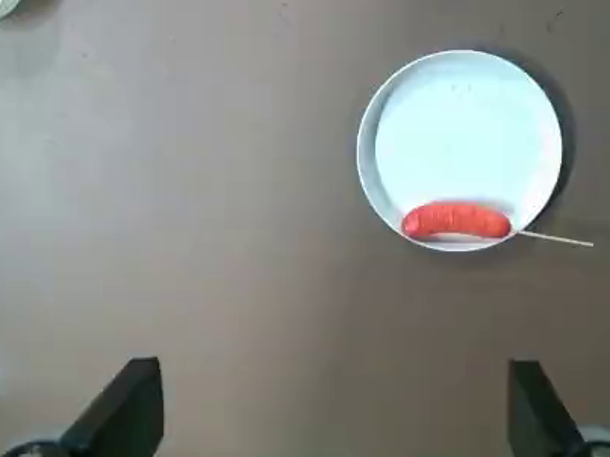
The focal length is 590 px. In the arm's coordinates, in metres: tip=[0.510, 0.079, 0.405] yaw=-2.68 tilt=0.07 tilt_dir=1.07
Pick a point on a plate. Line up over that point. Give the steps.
Plate: at (460, 136)
Spot straight below the gripper: (389, 151)
Error right in the picture ≈ 0.065 m
Error up in the picture ≈ 0.014 m
Picture right, in the arm's axes = (cos(yaw), sin(yaw)) = (cos(-2.68), sin(-2.68)) = (-0.895, -0.445)
Picture up, in the arm's axes = (-sin(yaw), cos(yaw)) = (0.445, -0.895)
Move = error right * picture right + error up * picture up = 0.065 * (-0.895, -0.445) + 0.014 * (0.445, -0.895) = (-0.052, -0.041) m
Target = tip + move = (0.510, 0.079) + (-0.052, -0.041) = (0.458, 0.038) m
Distance to move = sqrt((-0.052)^2 + (-0.041)^2) = 0.066 m
Lined up to begin with (within 0.02 m)? 0.066 >= 0.02, so no
